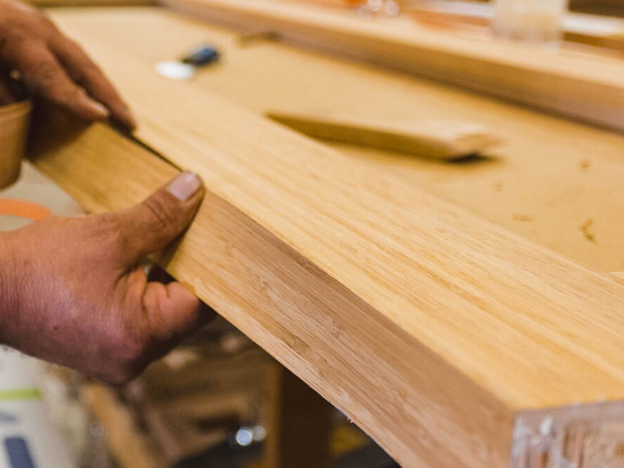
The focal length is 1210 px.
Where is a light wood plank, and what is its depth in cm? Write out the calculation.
Pixel: (396, 135)
Edges: (268, 117), (498, 142)
Apparent span = √((498 - 268)² + (142 - 117)²) = 231 px
Actual span ≈ 21.0 cm
Depth = focal length × actual span / apparent span = 1210 × 21.0 / 231 = 110.0 cm
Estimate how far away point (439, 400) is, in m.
0.711
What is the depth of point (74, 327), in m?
0.989
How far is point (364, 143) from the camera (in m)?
1.132
